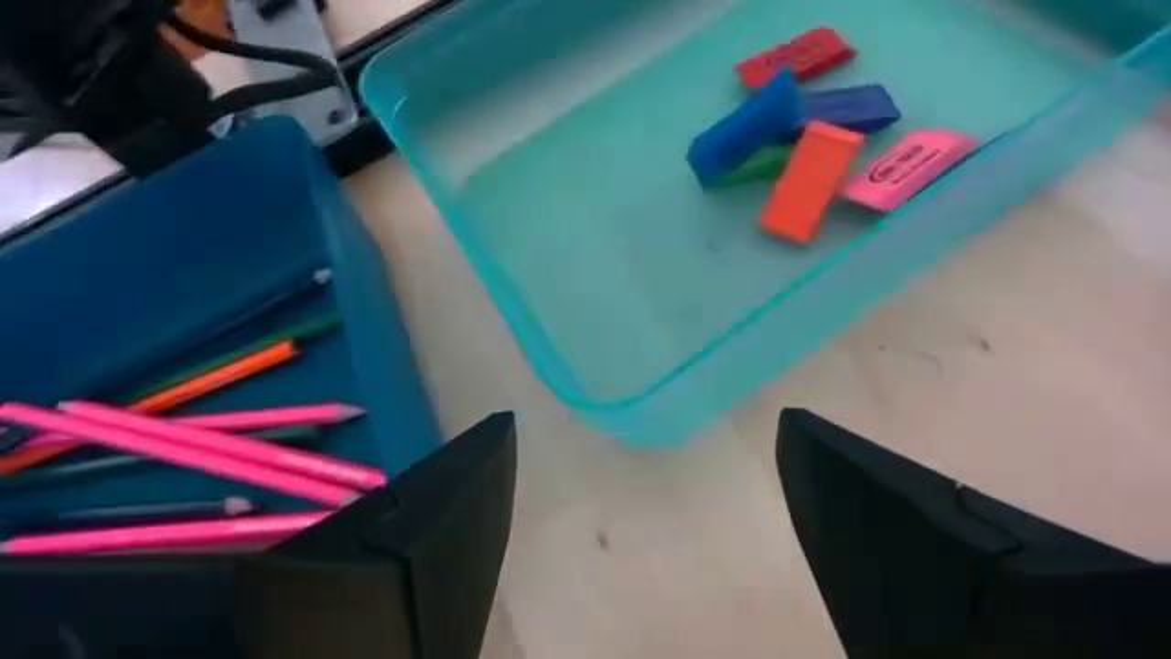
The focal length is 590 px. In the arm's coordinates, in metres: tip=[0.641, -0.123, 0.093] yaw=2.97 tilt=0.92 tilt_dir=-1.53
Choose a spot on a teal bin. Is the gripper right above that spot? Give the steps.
Teal bin: at (604, 275)
Going straight down, the gripper lands at: (697, 534)
Offset right in the image: about -0.029 m
Offset up in the image: about 0.102 m
Image right, in the arm's axes = (cos(yaw), sin(yaw)) = (cos(2.97), sin(2.97)) = (-0.985, 0.171)
Image up, in the arm's axes = (-sin(yaw), cos(yaw)) = (-0.171, -0.985)
Move = offset right * image right + offset up * image up = -0.029 * (-0.985, 0.171) + 0.102 * (-0.171, -0.985) = (0.011, -0.105) m
Goal = tip + move = (0.641, -0.123) + (0.011, -0.105) = (0.652, -0.228) m
Distance to move = sqrt(0.011^2 + (-0.105)^2) = 0.106 m
Lined up (within 0.02 m)? 0.106 >= 0.02, so no
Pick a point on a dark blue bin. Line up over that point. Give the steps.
Dark blue bin: at (202, 313)
Going straight down, the gripper lands at: (697, 534)
Offset right in the image: about -0.224 m
Offset up in the image: about 0.108 m
Image right, in the arm's axes = (cos(yaw), sin(yaw)) = (cos(2.97), sin(2.97)) = (-0.985, 0.171)
Image up, in the arm's axes = (-sin(yaw), cos(yaw)) = (-0.171, -0.985)
Move = offset right * image right + offset up * image up = -0.224 * (-0.985, 0.171) + 0.108 * (-0.171, -0.985) = (0.202, -0.145) m
Goal = tip + move = (0.641, -0.123) + (0.202, -0.145) = (0.843, -0.268) m
Distance to move = sqrt(0.202^2 + (-0.145)^2) = 0.249 m
Lined up before moving (within 0.02 m)? 0.249 >= 0.02, so no
